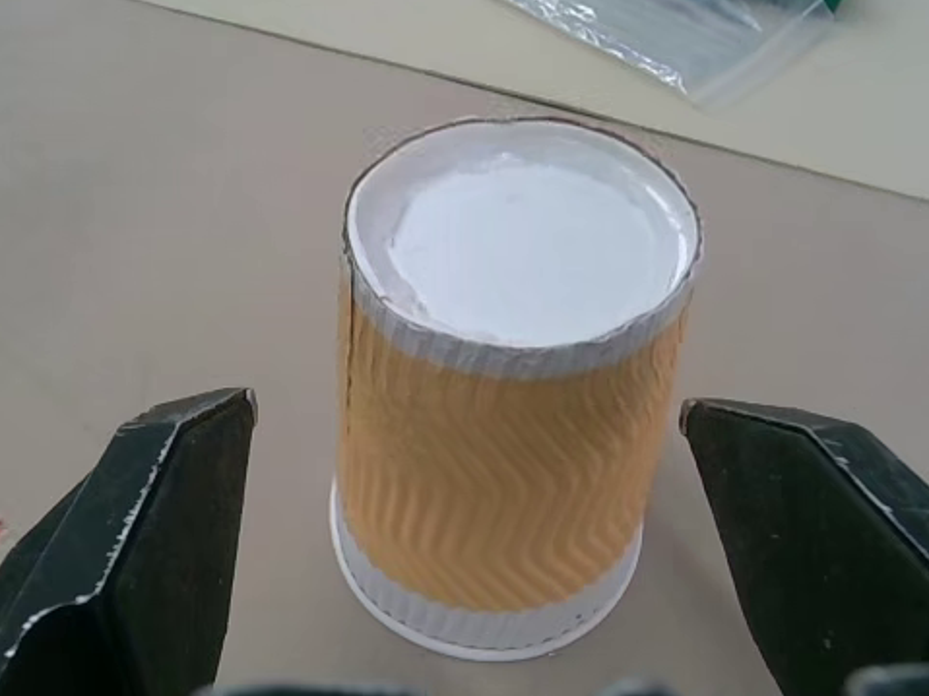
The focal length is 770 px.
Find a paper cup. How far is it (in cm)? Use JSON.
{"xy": [522, 256], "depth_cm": 11.6}
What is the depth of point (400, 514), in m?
0.131
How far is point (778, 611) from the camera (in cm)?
8.0
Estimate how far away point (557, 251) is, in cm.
11.7
